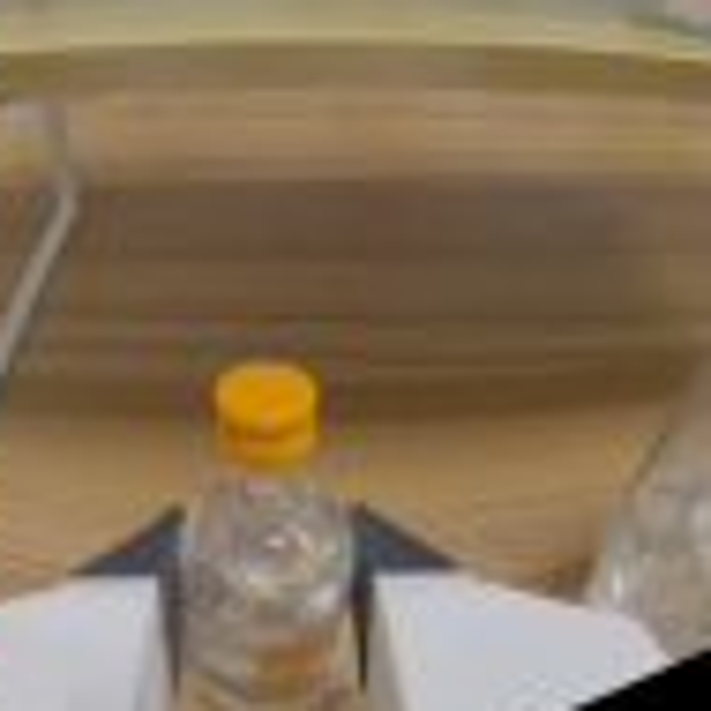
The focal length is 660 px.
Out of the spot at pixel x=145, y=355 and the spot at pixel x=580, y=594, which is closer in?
spot at pixel x=580, y=594
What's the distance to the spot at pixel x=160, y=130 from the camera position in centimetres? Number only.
43.3
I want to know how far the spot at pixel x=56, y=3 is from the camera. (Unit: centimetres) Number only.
13.7
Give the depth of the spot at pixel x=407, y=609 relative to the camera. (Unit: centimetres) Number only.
9.5
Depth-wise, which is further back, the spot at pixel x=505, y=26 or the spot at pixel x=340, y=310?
spot at pixel x=340, y=310
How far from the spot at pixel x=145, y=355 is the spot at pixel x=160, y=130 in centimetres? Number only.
23.4
